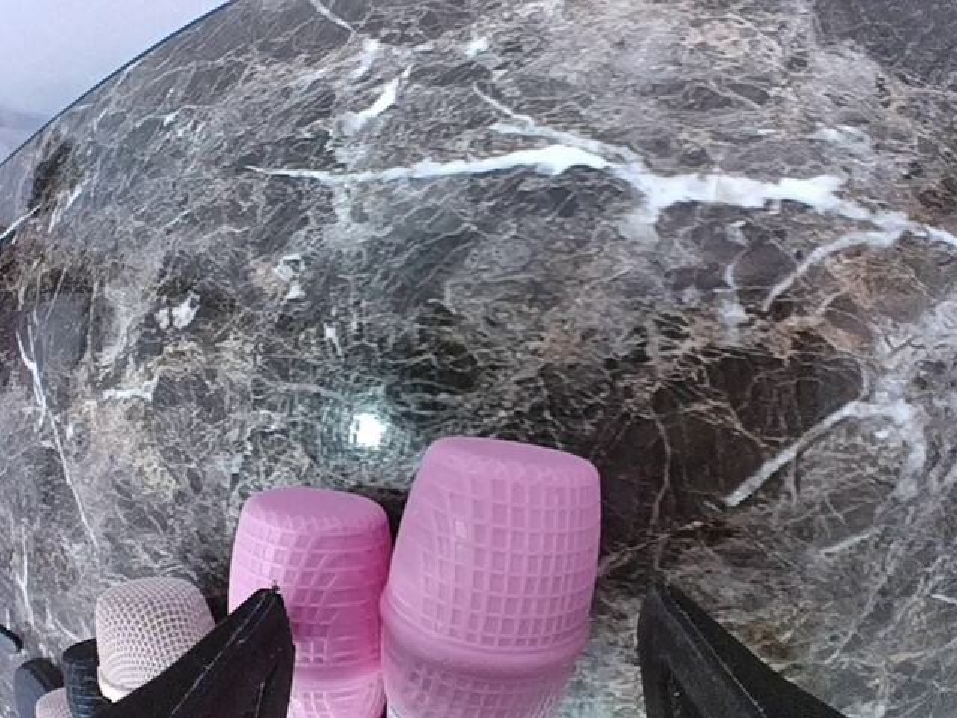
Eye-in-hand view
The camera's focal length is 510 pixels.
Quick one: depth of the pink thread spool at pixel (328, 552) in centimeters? 10.0
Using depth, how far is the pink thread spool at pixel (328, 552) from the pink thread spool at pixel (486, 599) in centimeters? 3.6
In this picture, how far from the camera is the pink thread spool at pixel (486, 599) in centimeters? 8.5
